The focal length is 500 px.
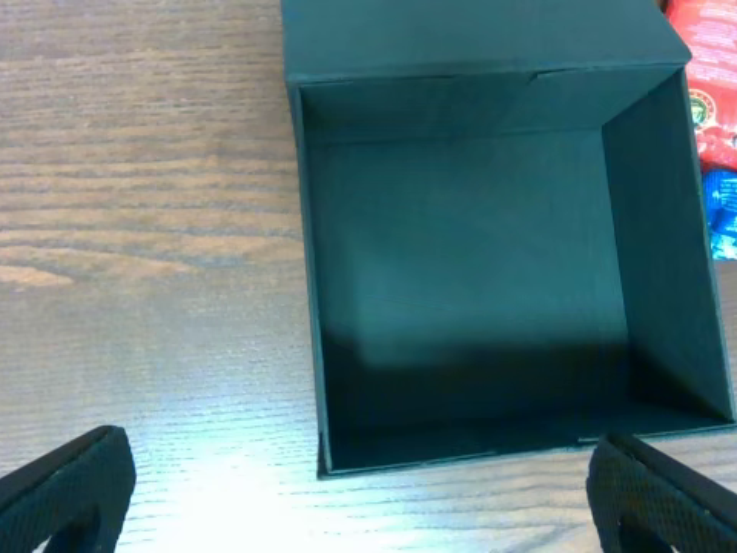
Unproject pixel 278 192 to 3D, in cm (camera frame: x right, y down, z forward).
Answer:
(-5.5, -5.1, 30.6)

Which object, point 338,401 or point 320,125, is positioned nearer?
point 320,125

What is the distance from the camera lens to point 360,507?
0.968 feet

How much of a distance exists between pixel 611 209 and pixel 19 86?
1.232 feet

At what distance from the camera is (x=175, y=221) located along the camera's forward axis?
0.299m

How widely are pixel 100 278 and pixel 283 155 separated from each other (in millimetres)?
132

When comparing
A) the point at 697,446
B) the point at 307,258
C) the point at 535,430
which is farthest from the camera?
the point at 697,446

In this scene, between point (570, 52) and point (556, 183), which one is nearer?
point (570, 52)

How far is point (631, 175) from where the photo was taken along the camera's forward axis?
295mm

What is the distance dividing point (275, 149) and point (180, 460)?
194mm

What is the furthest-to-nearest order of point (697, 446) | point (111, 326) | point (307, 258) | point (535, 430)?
point (697, 446) → point (111, 326) → point (535, 430) → point (307, 258)

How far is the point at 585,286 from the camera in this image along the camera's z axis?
31.4 centimetres

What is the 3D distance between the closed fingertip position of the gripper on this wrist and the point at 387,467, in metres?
0.133

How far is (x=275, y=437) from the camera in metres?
0.294

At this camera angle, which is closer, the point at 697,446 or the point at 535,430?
the point at 535,430

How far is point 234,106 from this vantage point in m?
0.308

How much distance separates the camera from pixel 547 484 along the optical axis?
30.6 centimetres

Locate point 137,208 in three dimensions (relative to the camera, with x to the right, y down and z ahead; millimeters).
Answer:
(-140, -41, 297)

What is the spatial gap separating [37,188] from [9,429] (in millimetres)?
143

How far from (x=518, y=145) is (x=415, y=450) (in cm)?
19.8

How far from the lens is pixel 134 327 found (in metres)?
0.292

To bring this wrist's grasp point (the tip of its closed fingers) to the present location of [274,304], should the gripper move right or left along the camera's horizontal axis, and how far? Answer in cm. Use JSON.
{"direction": "left", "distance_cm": 5.4}

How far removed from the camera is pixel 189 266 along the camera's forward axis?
0.976 ft

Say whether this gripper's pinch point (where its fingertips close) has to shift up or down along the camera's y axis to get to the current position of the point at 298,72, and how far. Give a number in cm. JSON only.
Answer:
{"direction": "up", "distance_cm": 12.7}

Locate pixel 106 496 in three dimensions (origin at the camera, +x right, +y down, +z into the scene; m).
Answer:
(-0.046, 0.039, 0.086)

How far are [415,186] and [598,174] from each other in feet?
0.388

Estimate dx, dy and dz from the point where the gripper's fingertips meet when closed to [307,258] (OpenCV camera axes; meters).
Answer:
(-0.025, -0.042, 0.135)
